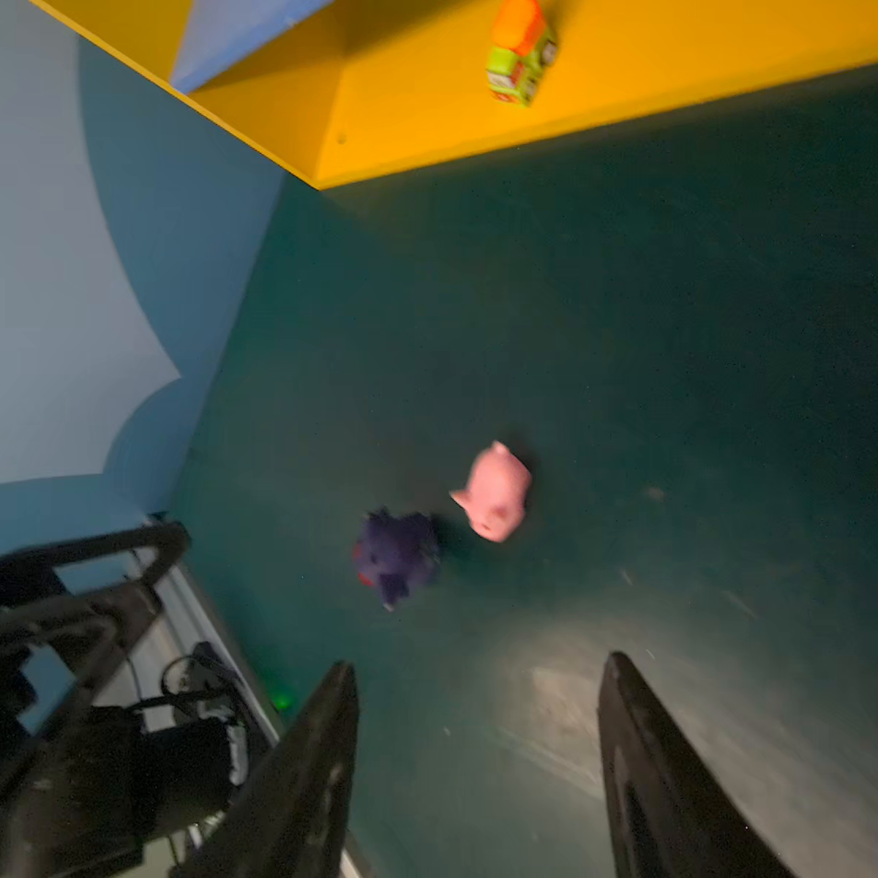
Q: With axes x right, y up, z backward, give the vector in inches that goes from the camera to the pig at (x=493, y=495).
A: [0.6, -1.8, -10.3]
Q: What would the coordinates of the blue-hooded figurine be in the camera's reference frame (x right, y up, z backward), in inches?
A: [-1.5, -2.9, -10.5]
